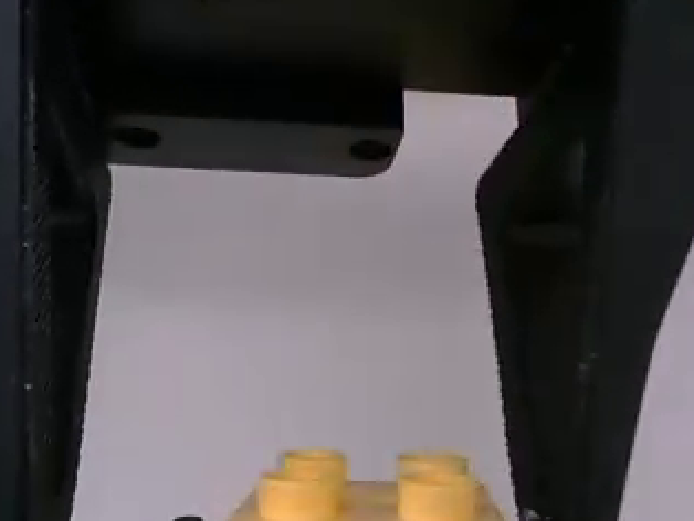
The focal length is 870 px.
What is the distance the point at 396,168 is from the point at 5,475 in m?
0.359

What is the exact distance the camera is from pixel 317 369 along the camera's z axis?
15.16 inches

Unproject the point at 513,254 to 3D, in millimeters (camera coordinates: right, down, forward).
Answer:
(27, -1, 140)

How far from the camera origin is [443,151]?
0.443 meters

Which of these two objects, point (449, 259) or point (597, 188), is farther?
point (449, 259)

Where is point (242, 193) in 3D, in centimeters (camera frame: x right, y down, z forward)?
(-5.3, -3.5, 44.3)

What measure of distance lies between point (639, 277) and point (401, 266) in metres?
0.305

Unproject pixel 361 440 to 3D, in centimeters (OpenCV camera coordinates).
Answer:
(0.6, 7.5, 36.4)

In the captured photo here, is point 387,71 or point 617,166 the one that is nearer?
point 617,166

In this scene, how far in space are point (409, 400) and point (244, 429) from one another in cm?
7.2

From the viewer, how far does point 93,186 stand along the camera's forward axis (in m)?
0.138

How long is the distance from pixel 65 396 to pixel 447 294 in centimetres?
29.4

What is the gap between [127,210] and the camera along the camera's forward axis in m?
0.447

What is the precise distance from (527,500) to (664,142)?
0.053 m

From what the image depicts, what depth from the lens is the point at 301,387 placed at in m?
0.381

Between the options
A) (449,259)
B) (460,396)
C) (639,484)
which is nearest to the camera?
(639,484)

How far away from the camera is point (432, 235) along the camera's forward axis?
415 millimetres

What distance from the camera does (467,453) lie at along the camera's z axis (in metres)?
0.355

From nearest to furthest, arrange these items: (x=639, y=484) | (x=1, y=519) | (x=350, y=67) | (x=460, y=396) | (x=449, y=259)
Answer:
(x=1, y=519), (x=350, y=67), (x=639, y=484), (x=460, y=396), (x=449, y=259)

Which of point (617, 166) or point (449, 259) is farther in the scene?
point (449, 259)

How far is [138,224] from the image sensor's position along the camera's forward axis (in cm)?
44.1

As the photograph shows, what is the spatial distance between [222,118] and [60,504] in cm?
6.3

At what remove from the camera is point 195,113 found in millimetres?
139
